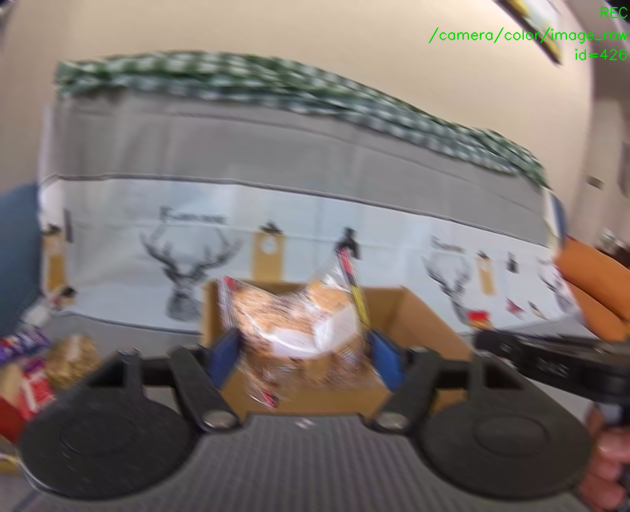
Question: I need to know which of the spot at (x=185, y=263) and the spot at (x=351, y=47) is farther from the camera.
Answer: The spot at (x=351, y=47).

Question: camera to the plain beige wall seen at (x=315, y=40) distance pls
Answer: 0.618 m.

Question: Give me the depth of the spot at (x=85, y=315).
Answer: 0.369 m.

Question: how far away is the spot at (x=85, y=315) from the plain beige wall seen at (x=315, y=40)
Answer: 0.823 m.

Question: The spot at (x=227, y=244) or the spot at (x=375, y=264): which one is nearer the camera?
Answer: The spot at (x=227, y=244).

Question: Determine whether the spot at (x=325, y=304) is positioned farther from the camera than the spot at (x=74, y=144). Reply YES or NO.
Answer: NO.

